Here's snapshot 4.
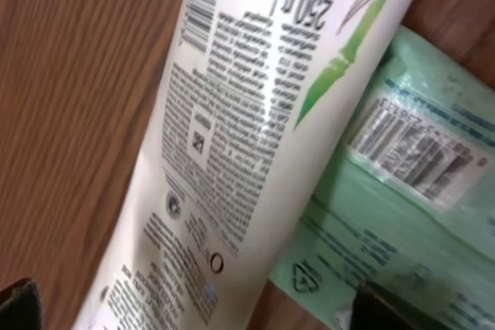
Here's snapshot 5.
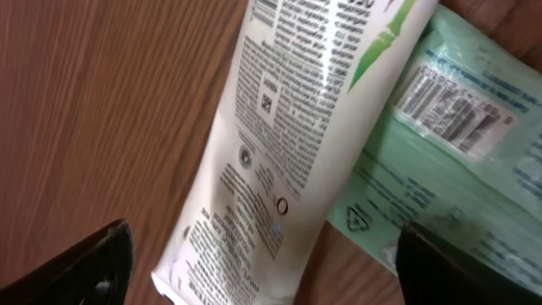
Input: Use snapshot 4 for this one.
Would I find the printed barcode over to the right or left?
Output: Right.
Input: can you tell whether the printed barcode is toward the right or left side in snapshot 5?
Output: Right.
